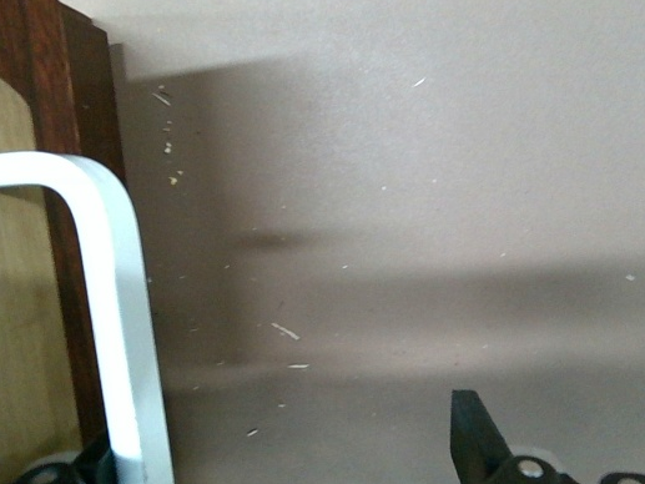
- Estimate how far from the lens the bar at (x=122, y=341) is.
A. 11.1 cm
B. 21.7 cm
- A. 11.1 cm
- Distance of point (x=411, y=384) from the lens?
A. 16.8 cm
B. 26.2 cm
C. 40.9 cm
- B. 26.2 cm
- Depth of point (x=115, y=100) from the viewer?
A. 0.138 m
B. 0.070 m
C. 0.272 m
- C. 0.272 m
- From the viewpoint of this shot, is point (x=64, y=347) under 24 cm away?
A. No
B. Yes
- B. Yes
